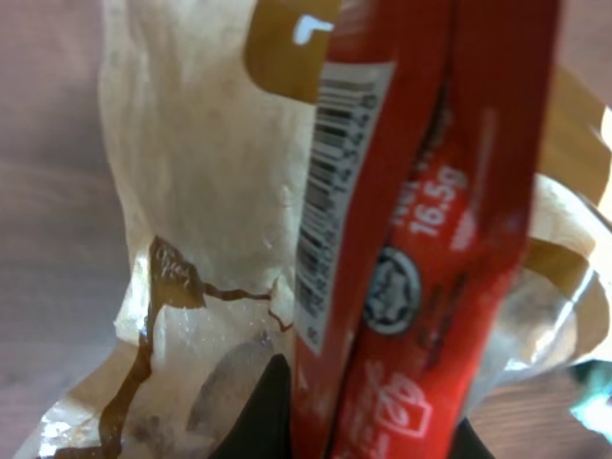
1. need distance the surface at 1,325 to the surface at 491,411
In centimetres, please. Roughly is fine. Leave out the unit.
46
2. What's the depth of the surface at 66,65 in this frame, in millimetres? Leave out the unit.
304
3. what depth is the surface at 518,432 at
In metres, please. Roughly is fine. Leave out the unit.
0.45
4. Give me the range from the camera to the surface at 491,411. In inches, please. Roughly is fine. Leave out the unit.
17
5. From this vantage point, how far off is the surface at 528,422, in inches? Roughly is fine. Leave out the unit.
18
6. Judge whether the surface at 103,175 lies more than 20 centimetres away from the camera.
yes
